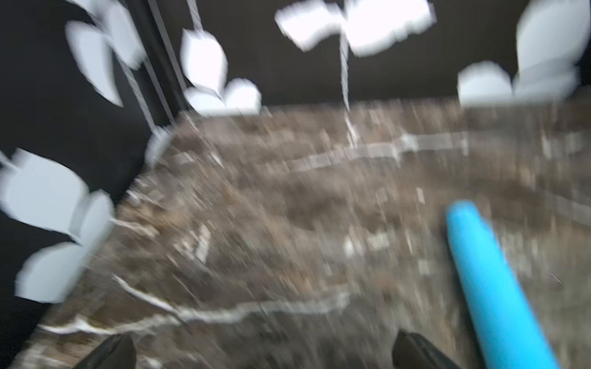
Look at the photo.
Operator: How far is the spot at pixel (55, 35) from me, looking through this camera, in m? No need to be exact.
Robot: about 0.28 metres
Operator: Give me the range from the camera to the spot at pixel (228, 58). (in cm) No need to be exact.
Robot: about 44 centimetres
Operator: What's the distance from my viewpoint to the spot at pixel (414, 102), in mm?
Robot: about 432 millimetres
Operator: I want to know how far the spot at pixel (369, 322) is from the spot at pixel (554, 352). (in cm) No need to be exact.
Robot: about 12 centimetres
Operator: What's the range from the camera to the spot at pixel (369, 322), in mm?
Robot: about 219 millimetres
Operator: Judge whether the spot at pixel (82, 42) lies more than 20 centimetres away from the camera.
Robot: yep
